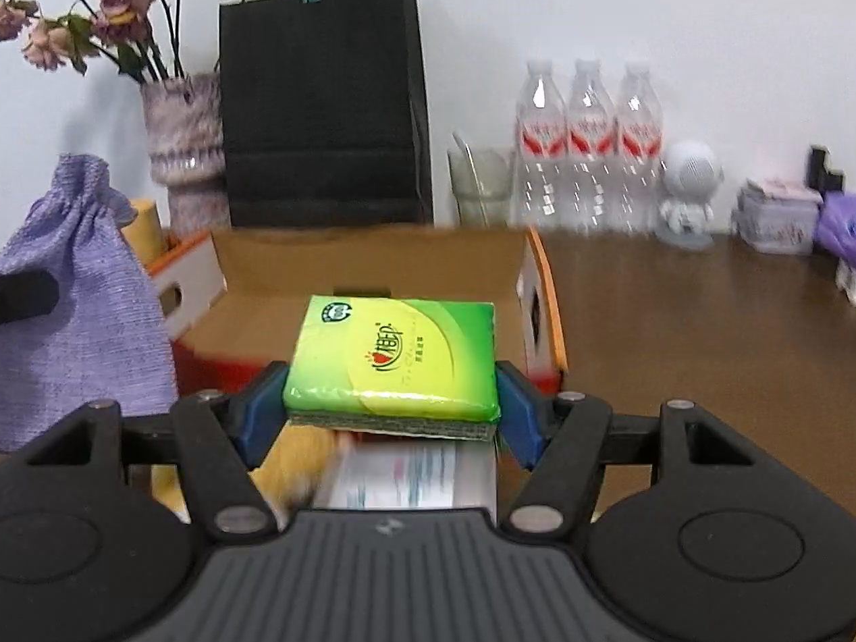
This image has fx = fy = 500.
Pulling the cardboard box seen at x=234, y=291 to centre it in the picture: is the trailing edge its left or right side?
(a) right
(b) left
(b)
After a pan to centre the purple cloth seen at x=103, y=343 that stops halfway, on which side of centre does the purple cloth seen at x=103, y=343 remain, right or left?
(a) right
(b) left
(b)
Nudging the purple cloth seen at x=103, y=343 so it sits further from the image's vertical centre line means moving it which way, left or right?
(a) left
(b) right
(a)
Which side of the cardboard box seen at x=234, y=291 would you tap to send it away from the middle of the picture, left or right?
(a) left
(b) right
(b)
